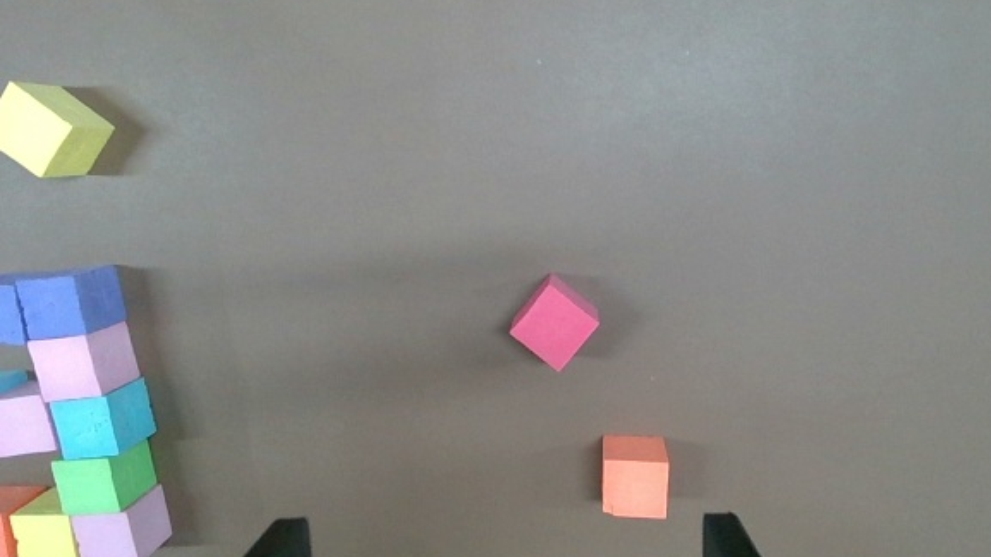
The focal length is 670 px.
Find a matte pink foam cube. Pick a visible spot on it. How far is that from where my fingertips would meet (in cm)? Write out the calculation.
Where the fingertips would meet: pixel (509, 523), depth ~ 16.4 cm
Matte pink foam cube: pixel (555, 322), depth ~ 60.6 cm
Ahead = object depth - fingertip depth = 60.6 - 16.4 = 44.2 cm
Right of the fingertips ~ 1.3 cm
Down from the fingertips ~ -2.2 cm
Straight-line distance = sqrt(ahead**2 + right**2 + down**2) = sqrt(44.2**2 + 1.3**2 + (-2.2)**2) = 44.3 cm
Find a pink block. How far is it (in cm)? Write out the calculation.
Position in the image: (90, 365)
Opposite edges: (78, 336), (90, 396)
Size in the image = sqrt((90 - 78)**2 + (396 - 336)**2) = 61 px
Physical size ~ 6.0 cm
Depth = focal length * physical size / size in the image = 670 * 6.0 / 61 = 65.9 cm
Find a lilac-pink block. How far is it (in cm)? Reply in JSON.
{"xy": [115, 540], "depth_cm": 66.9}
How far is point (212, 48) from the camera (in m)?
0.629
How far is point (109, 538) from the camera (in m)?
0.668
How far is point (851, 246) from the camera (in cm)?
64.0
